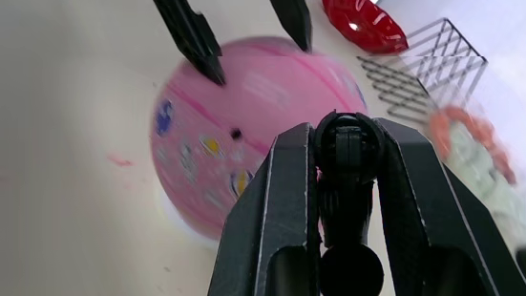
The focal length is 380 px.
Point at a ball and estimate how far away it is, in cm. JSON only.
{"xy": [215, 132], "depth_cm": 25.3}
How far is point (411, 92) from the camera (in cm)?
76.5
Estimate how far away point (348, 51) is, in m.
0.744
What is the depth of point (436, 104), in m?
0.788
